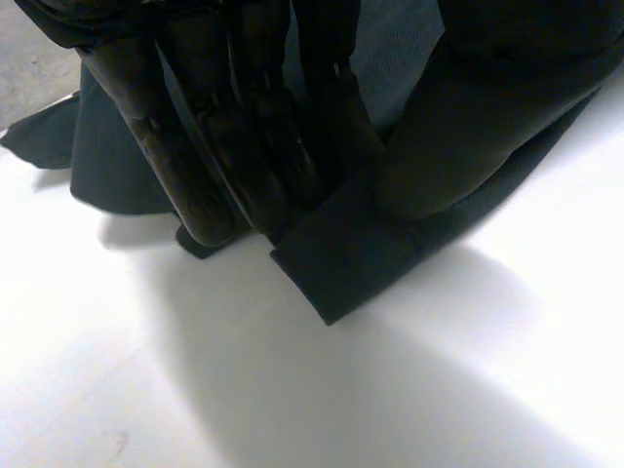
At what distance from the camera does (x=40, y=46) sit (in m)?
0.500

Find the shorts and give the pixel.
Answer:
(361, 253)

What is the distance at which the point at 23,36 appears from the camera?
19.14 inches
